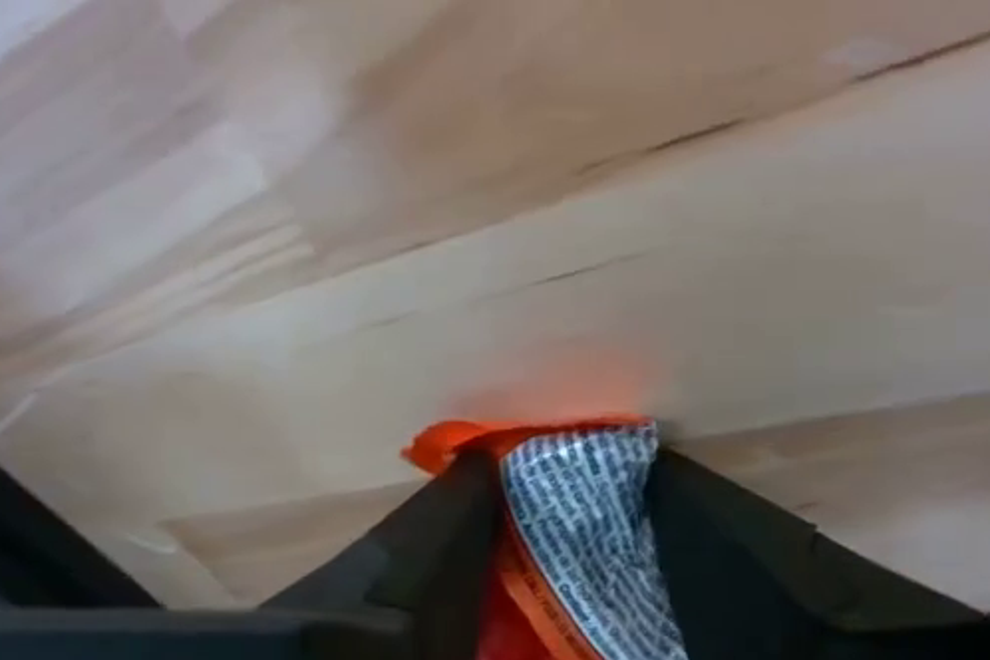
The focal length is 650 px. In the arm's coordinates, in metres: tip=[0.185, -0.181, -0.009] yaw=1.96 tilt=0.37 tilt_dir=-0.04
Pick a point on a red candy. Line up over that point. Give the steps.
Red candy: at (569, 577)
Going straight down, the gripper lands at: (576, 476)
Gap right in the image ~ 0.001 m
Gap up in the image ~ -0.004 m
Image right, in the arm's axes = (cos(yaw), sin(yaw)) = (cos(1.96), sin(1.96)) = (-0.379, 0.925)
Image up, in the arm's axes = (-sin(yaw), cos(yaw)) = (-0.925, -0.379)
Move = gap right * image right + gap up * image up = 0.001 * (-0.379, 0.925) + (-0.004) * (-0.925, -0.379) = (0.003, 0.002) m
New position = tip + move = (0.185, -0.181) + (0.003, 0.002) = (0.188, -0.179) m
Distance to move = sqrt(0.003**2 + 0.002**2) = 0.004 m
Lined up before moving (within 0.02 m)? 0.004 < 0.02, so yes
